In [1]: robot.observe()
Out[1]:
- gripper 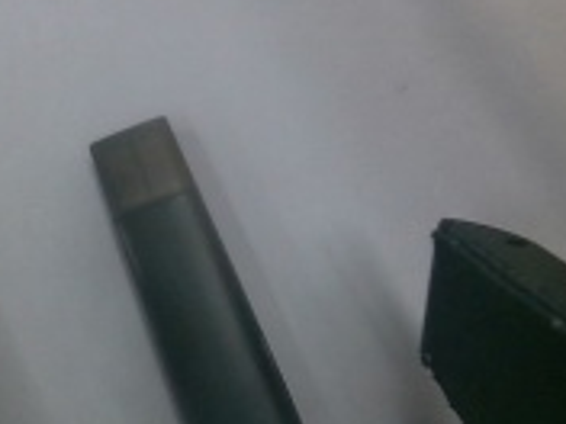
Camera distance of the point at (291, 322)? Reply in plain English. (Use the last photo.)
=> It's 127 mm away.
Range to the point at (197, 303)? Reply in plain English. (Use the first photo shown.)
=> The depth is 120 mm.
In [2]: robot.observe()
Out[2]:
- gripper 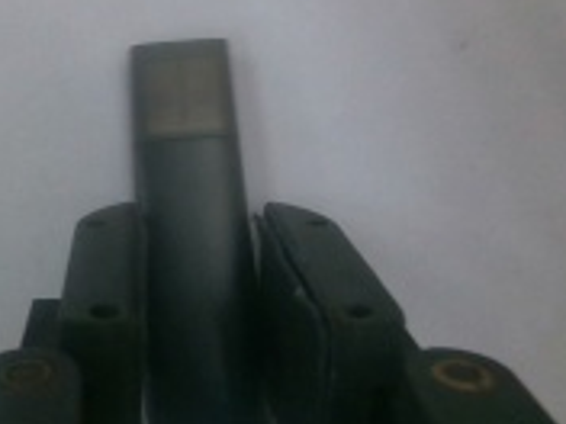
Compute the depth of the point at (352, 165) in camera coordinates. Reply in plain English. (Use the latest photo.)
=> Approximately 117 mm.
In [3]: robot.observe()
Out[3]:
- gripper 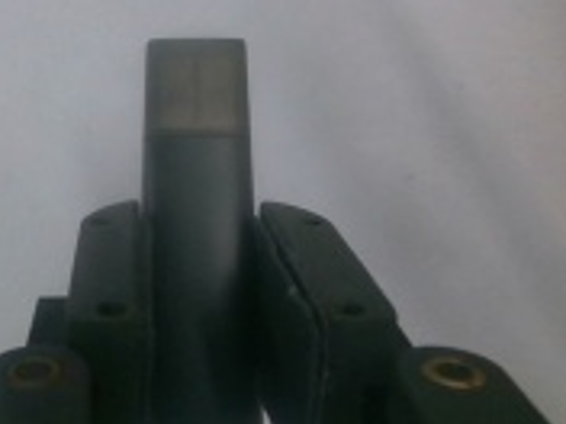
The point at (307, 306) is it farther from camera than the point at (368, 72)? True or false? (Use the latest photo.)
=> false
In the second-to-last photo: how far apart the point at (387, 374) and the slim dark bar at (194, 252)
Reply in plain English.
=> Somewhere around 28 mm.
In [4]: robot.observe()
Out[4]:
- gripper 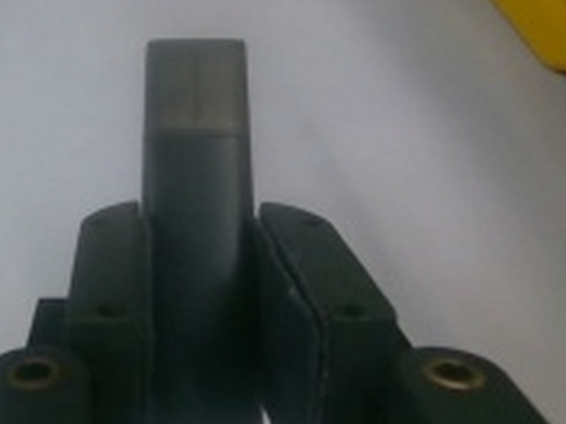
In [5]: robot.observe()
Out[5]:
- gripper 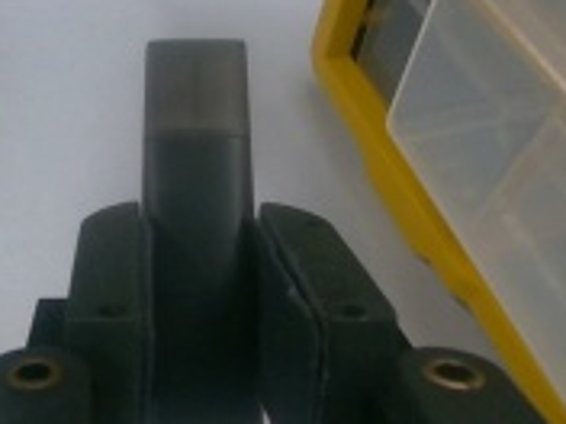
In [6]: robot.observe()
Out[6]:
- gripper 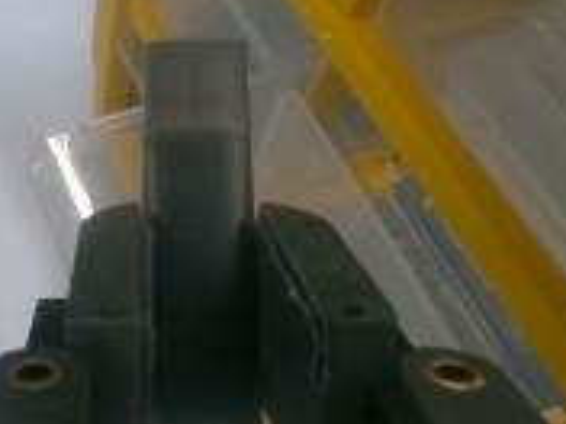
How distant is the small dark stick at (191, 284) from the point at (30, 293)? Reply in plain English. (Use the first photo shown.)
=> The distance is about 32 mm.
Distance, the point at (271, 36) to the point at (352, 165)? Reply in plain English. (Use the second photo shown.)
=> 25 mm
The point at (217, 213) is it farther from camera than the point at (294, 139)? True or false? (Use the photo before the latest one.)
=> false
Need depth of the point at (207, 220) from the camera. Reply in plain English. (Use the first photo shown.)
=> The depth is 124 mm.
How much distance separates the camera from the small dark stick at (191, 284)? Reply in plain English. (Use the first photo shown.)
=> The small dark stick at (191, 284) sits about 120 mm away.
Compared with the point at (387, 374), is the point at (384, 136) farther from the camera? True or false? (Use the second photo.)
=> true
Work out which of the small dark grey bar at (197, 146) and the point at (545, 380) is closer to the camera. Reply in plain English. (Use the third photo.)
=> The small dark grey bar at (197, 146) is the nearer one.
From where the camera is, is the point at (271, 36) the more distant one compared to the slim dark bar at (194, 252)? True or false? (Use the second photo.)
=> true
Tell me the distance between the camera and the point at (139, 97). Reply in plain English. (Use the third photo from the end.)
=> Approximately 252 mm.
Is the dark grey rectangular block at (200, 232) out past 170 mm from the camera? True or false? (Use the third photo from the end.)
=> false
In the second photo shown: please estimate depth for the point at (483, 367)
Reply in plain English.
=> It's roughly 72 mm from the lens.
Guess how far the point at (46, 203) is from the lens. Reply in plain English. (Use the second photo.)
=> Maybe 109 mm.
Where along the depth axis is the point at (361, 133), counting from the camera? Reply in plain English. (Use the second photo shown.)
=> The depth is 118 mm.
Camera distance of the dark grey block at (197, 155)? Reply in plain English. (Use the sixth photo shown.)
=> Roughly 96 mm from the viewpoint.
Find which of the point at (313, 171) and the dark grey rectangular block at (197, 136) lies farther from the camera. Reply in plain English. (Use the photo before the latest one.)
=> the point at (313, 171)
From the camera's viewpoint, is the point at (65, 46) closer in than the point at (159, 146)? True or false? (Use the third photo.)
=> false
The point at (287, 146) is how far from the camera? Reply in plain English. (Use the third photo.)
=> The camera is 172 mm from the point at (287, 146).
